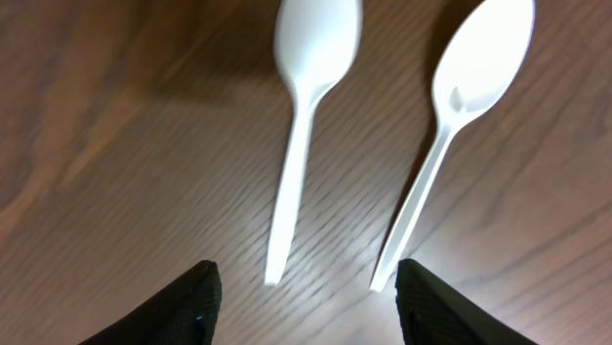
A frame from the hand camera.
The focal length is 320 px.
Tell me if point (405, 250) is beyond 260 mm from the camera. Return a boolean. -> false
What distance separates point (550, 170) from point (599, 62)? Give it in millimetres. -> The 3D distance between point (550, 170) and point (599, 62) comes to 60 mm.
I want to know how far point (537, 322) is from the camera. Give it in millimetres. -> Relative to the camera, point (537, 322) sits at a depth of 212 mm.
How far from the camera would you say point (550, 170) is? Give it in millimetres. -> Along the camera's viewing axis, point (550, 170) is 179 mm out.
